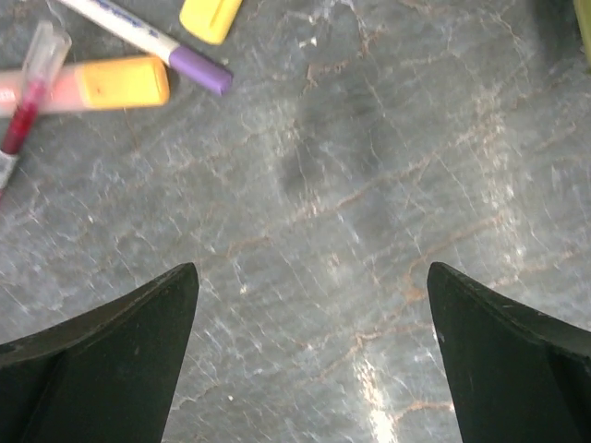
(1) Work out how far the point at (81,276) is from the camera's viewpoint. I need it in millimetres.
Solution: roughly 278 mm
(2) Let me check the distance from the point at (399,306) to the point at (162,128). I need it in millimetres.
Solution: roughly 174 mm
(3) distance from camera to the point at (568,327) in millimetres?
Solution: roughly 85 mm
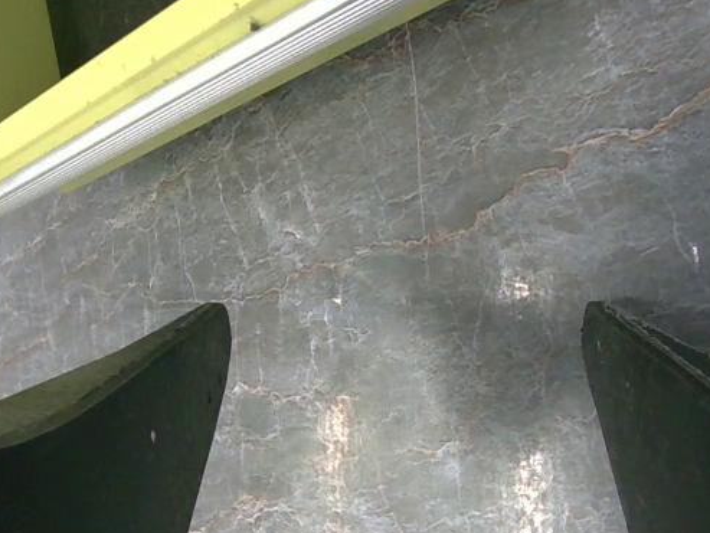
(4) Work out how far the point at (124,15) is from the camera's viewpoint. I need it in millimetres.
Solution: roughly 246 mm
(5) Let me check the distance from the point at (703,464) to the point at (137,219). I need it in millimetres.
Solution: roughly 233 mm
(6) distance from camera to the point at (343,477) in millimetres?
Solution: roughly 198 mm
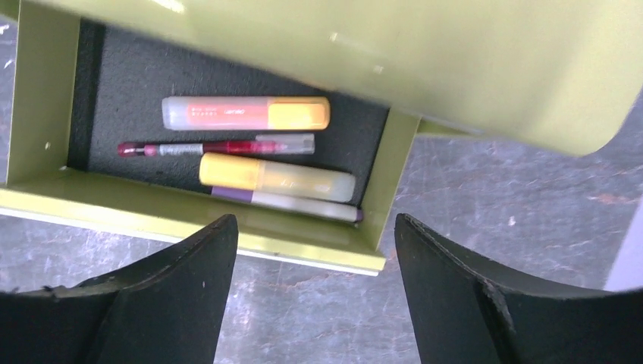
(7) Work out how far the point at (496,26) is from the camera's viewpoint. I need it in millimetres.
Solution: roughly 99 mm
(8) Let me check the distance from the point at (496,26) to the point at (409,46). I need it in millimetres.
Solution: roughly 28 mm
(9) distance from camera to the point at (236,309) in millimetres?
Solution: roughly 289 mm
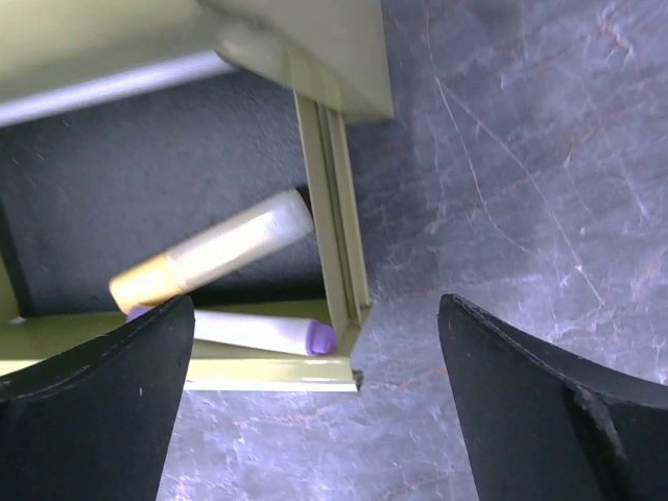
(10) Work out how far the point at (137,228) is from the camera's viewpoint. I need it in millimetres.
Solution: roughly 244 mm
(11) Let me check the distance from the point at (521,232) to the point at (376,283). I need it in millimetres.
Solution: roughly 72 mm
(12) distance from camera to the point at (128,456) in millimetres?
Solution: roughly 95 mm
